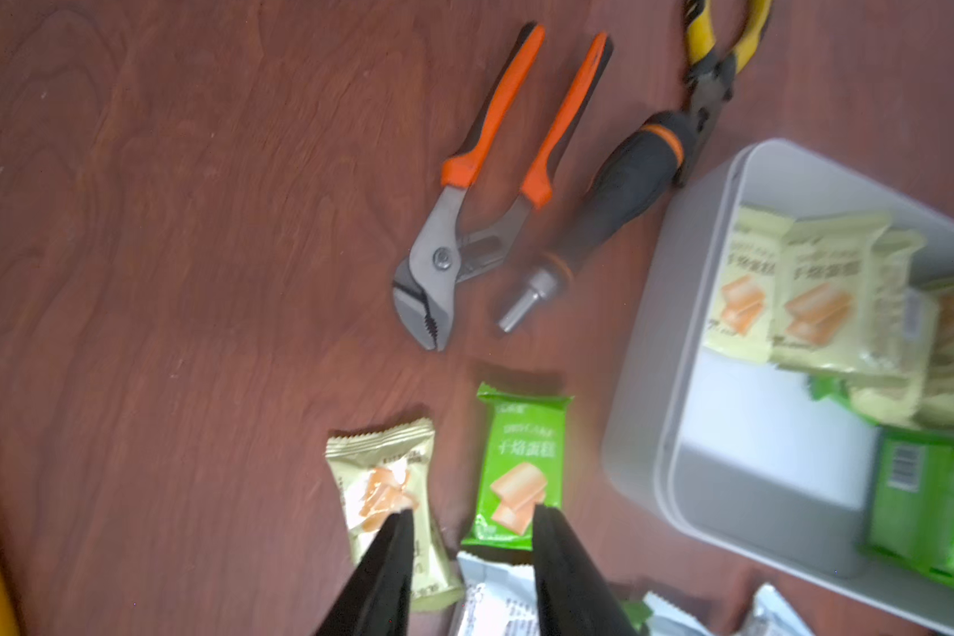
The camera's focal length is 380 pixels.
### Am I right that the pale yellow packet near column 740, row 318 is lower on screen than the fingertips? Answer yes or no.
no

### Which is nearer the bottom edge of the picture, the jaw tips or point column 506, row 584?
point column 506, row 584

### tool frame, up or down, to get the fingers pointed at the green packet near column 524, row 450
down

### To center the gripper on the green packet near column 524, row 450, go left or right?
right

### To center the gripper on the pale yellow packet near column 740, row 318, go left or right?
right

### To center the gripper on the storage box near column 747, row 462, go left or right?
right

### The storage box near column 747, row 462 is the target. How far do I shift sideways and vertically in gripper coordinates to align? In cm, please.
15.9 cm right, 9.2 cm down

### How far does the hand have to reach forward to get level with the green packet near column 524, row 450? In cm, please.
7.8 cm

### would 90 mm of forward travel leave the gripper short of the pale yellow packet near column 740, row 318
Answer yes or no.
yes

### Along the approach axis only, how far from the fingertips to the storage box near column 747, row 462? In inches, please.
3.9 in

